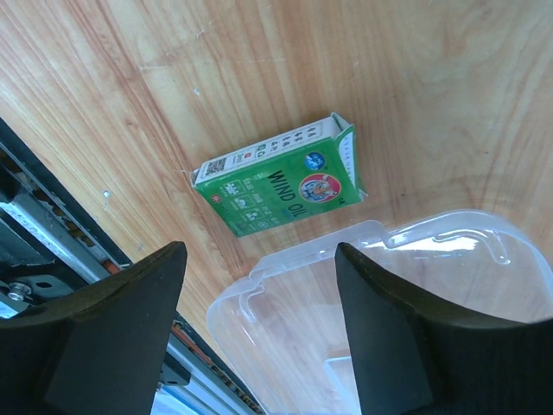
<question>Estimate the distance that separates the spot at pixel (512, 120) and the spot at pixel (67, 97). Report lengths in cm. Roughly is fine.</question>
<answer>approximately 16 cm</answer>
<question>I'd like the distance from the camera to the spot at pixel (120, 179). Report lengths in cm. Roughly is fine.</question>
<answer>approximately 16 cm</answer>
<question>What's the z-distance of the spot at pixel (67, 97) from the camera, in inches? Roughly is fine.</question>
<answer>approximately 5 in</answer>
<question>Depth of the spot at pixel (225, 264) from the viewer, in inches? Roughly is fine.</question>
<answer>approximately 8 in</answer>
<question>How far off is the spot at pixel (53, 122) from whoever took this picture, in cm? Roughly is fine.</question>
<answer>approximately 14 cm</answer>
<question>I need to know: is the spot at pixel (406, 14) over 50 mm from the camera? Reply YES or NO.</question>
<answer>YES</answer>
